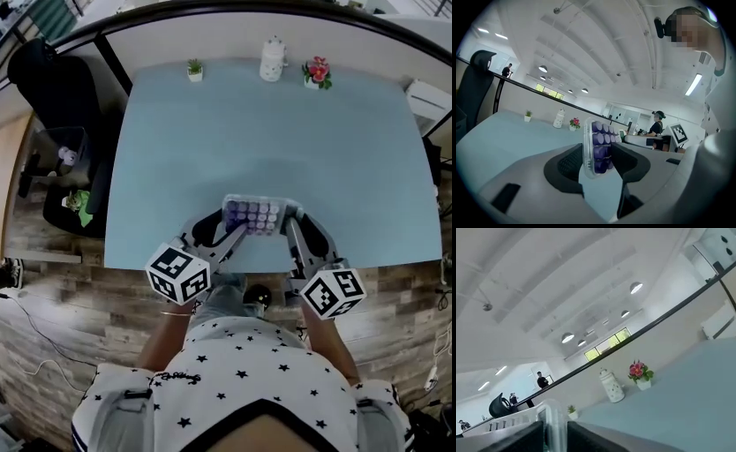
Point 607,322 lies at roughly 6.6 m from the camera.
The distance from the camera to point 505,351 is 2.9 m.
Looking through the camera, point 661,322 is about 0.8 m away.
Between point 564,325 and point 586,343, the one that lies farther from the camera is point 586,343.
